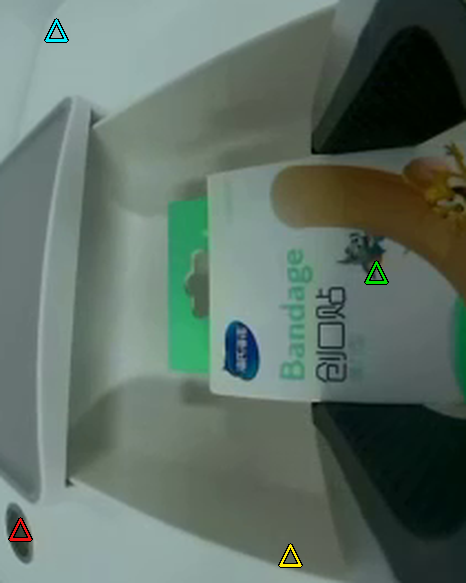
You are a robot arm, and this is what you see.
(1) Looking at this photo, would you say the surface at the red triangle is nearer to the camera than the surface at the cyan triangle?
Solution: Yes
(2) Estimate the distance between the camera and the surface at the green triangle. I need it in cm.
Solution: 7.1 cm
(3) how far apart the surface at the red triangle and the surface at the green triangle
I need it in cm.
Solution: 41.1 cm
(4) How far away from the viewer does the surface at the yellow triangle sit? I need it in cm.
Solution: 8.3 cm
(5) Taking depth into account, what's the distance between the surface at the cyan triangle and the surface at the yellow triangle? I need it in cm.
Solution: 66.1 cm
